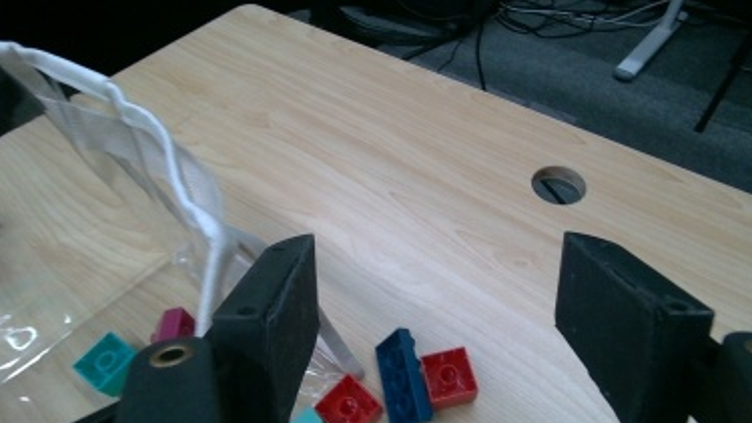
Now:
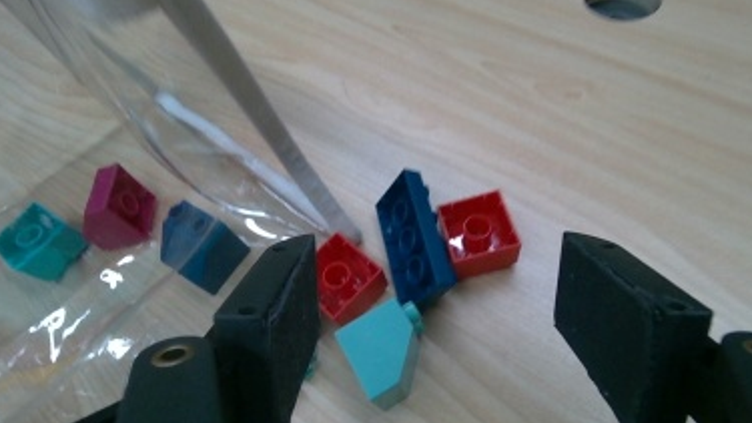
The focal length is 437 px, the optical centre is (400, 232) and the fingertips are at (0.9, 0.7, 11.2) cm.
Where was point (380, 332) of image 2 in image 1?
out of view
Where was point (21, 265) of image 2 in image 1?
[100, 387]
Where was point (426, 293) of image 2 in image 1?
out of view
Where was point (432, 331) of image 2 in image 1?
out of view
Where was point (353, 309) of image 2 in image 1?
out of view
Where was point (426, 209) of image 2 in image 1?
[412, 358]
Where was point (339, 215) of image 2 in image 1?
[350, 359]
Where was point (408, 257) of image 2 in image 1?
[398, 394]
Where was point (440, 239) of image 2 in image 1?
[422, 382]
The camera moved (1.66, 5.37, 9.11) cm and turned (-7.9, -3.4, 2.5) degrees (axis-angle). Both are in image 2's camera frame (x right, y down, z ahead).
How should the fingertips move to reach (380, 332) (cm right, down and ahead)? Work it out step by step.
In image 1: out of view, so can't triangulate
Estimated depth ≈ 17.4 cm
Right of the camera = (x - centre x) · depth / focal length = (380 - 400) · 17.4 / 437 = -0.8 cm
Down from the camera = (y - centre y) · depth / focal length = (332 - 232) · 17.4 / 437 = 4.0 cm
Offset = (right, down, depth) - fingertips = (-0.8, 4.0, 17.4) - (0.9, 0.7, 11.2) = (-1.7, 3.3, 6.2) cm
Between the fingers? no
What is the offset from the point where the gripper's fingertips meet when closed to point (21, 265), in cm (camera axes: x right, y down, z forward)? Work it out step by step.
In image 1: (100, 387)
Lens distortion: small
Corrected for the turn = (100, 387) rotated by (7.9, 3.4, -2.5) degrees = (152, 329)
Disparity in x = 152 - 21 = 131 px
Pixels from centre = 152 - 400 = -248 px
Depth = (focal length · move right - pixels from centre · move ahead) / disparity = (437 · 1.66 - (-248) · 9.11) / 131 = (725.42 - (-2259.28)) / 131 = 2984.7 / 131 = 22.8 cm
Right of the camera ≈ -20.0 cm
Down from the camera ≈ 1.7 cm
Offset = (right, down, depth) - fingertips = (-20.0, 1.7, 22.8) - (0.9, 0.7, 11.2) = (-20.9, 1.0, 11.6) cm
Between the fingers? no
